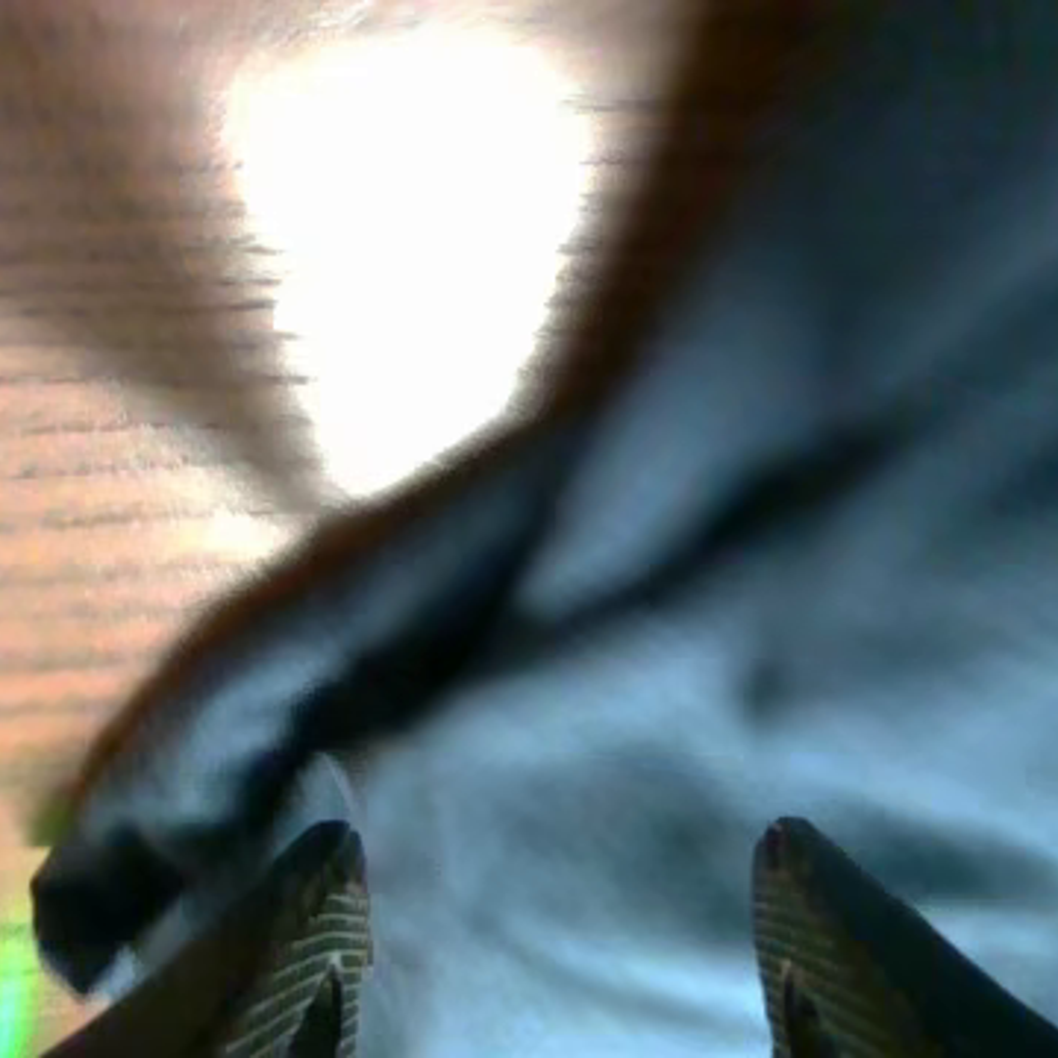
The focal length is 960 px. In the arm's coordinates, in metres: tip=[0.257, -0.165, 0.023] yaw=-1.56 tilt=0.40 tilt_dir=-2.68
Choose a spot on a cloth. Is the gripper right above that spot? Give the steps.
Cloth: pixel (988, 574)
Spot straight below the gripper: (506, 601)
Error right in the image ≈ 0.063 m
Error up in the image ≈ -0.002 m
Image right, in the arm's axes = (cos(yaw), sin(yaw)) = (cos(-1.56), sin(-1.56)) = (0.011, -1.000)
Image up, in the arm's axes = (-sin(yaw), cos(yaw)) = (1.000, 0.011)
Move = error right × image right + error up × image up = 0.063 × (0.011, -1.000) + (-0.002) × (1.000, 0.011) = (-0.001, -0.063) m
Target = tip + move = (0.257, -0.165) + (-0.001, -0.063) = (0.256, -0.228) m
Distance to move = √((-0.001)² + (-0.063)²) = 0.063 m
Lined up (within 0.02 m)? 0.063 ≥ 0.02, so no
